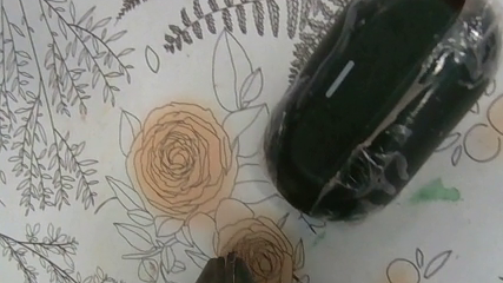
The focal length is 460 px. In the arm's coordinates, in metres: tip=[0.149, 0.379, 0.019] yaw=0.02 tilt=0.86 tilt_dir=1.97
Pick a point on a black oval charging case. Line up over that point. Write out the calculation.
Black oval charging case: at (404, 61)
Where the gripper would land: (233, 265)
Offset right in the image ≈ 0.053 m
Offset up in the image ≈ 0.056 m
Image right, in the arm's axes = (cos(yaw), sin(yaw)) = (cos(0.02), sin(0.02)) = (1.000, 0.020)
Image up, in the arm's axes = (-sin(yaw), cos(yaw)) = (-0.020, 1.000)
Move = offset right · image right + offset up · image up = 0.053 · (1.000, 0.020) + 0.056 · (-0.020, 1.000) = (0.052, 0.057) m
New position = tip + move = (0.149, 0.379) + (0.052, 0.057) = (0.201, 0.436) m
Distance to move = √(0.052² + 0.057²) = 0.077 m
Lined up before moving (within 0.02 m)? 0.077 ≥ 0.02, so no
